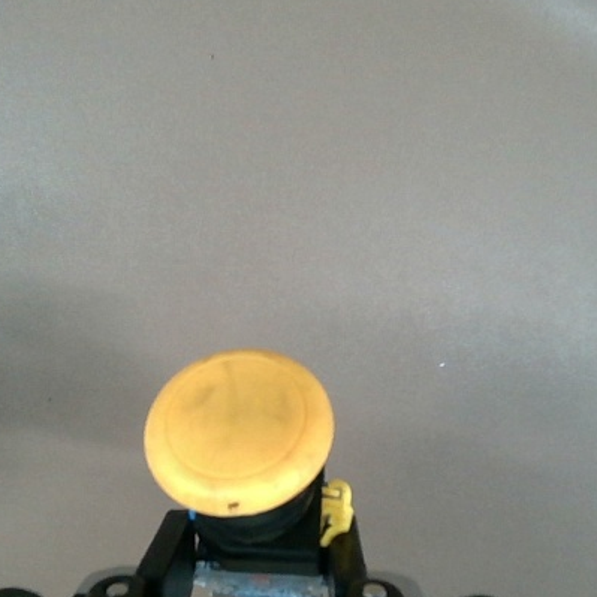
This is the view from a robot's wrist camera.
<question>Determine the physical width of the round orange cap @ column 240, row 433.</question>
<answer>3.8 centimetres</answer>
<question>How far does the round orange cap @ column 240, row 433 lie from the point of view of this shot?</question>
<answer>11.7 centimetres</answer>
